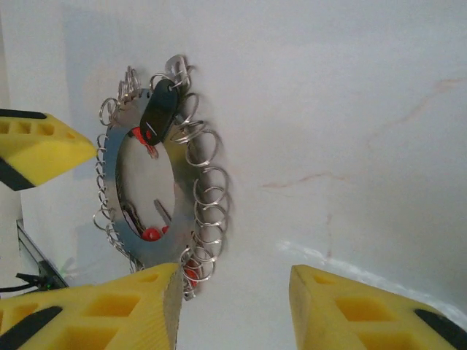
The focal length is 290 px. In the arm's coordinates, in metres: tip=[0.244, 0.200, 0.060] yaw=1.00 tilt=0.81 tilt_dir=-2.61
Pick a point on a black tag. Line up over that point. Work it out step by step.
Black tag: at (156, 122)
Where the gripper would land: (310, 239)
Error right in the image ≈ -0.107 m
Error up in the image ≈ 0.055 m
Image right, in the arm's axes = (cos(yaw), sin(yaw)) = (cos(1.00), sin(1.00)) = (0.540, 0.841)
Image up, in the arm's axes = (-sin(yaw), cos(yaw)) = (-0.841, 0.540)
Move = error right * image right + error up * image up = -0.107 * (0.540, 0.841) + 0.055 * (-0.841, 0.540) = (-0.104, -0.060) m
Goal = tip + move = (0.244, 0.200) + (-0.104, -0.060) = (0.140, 0.140) m
Distance to move = sqrt((-0.104)^2 + (-0.060)^2) = 0.120 m
Lined up to begin with (within 0.02 m)? 0.120 >= 0.02, so no
